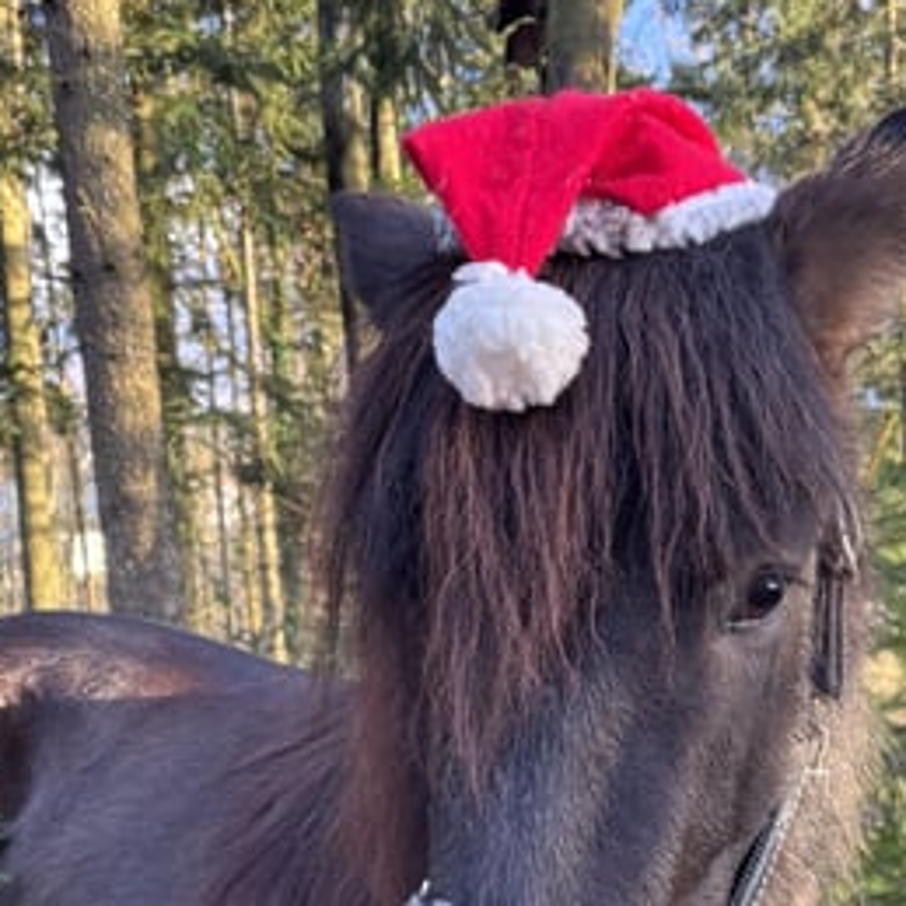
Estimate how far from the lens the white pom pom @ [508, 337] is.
I'd say 737 millimetres.
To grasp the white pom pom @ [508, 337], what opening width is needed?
Best guess: 65 millimetres.
